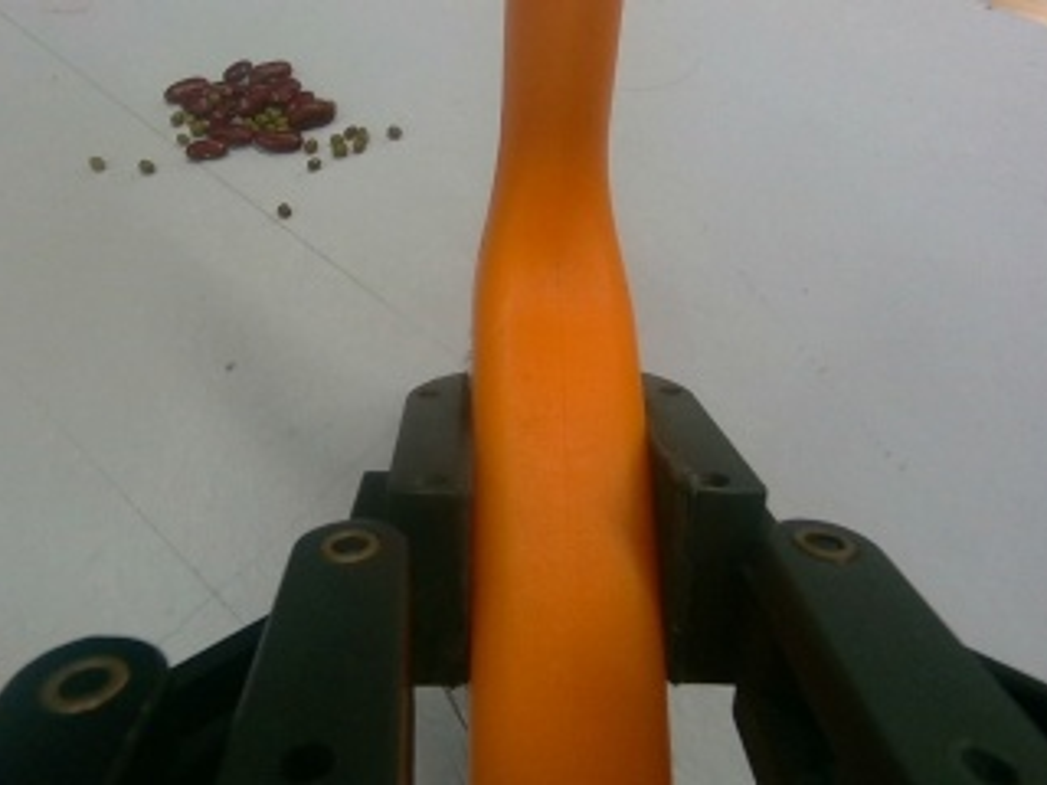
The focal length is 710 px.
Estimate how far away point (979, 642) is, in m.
0.17
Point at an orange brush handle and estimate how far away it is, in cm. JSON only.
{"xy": [570, 714], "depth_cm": 7.3}
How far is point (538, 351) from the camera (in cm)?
9.4
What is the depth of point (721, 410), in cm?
20.5
